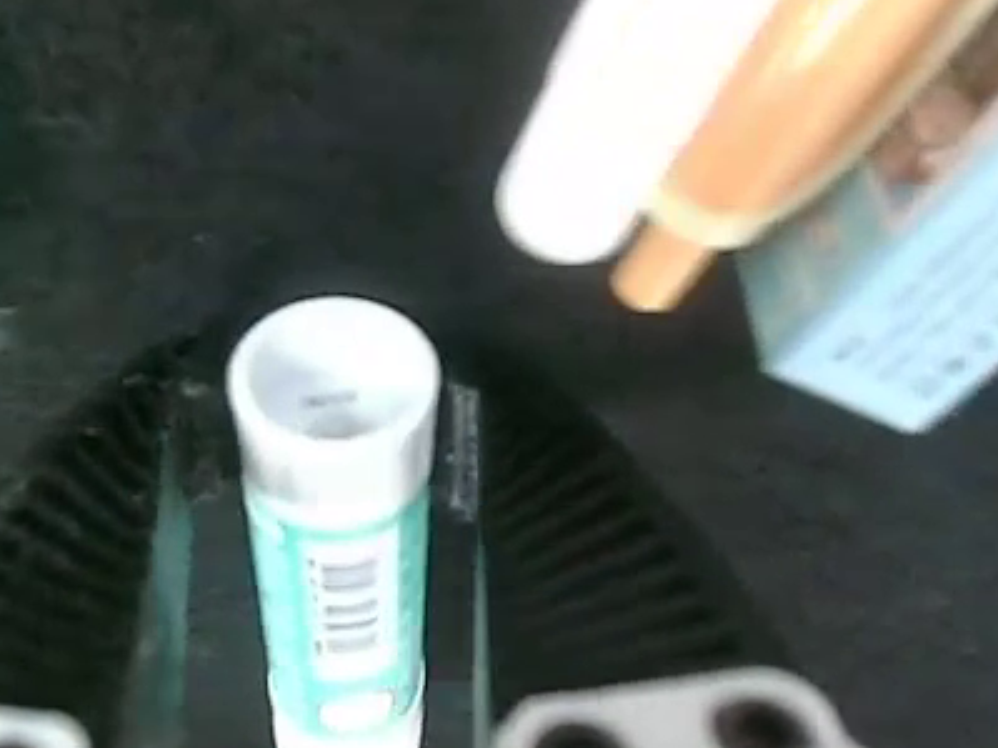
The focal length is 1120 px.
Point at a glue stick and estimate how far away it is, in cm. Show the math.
Location: (333, 381)
Opposite edges: (253, 556), (426, 556)
Span in pixels = 426 - 253 = 173 px
True span: about 2.0 cm
Depth = focal length * true span / span in pixels = 1120 * 2.0 / 173 = 12.9 cm
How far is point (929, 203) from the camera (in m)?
0.092
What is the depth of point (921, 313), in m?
0.098
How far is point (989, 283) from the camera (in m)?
0.095
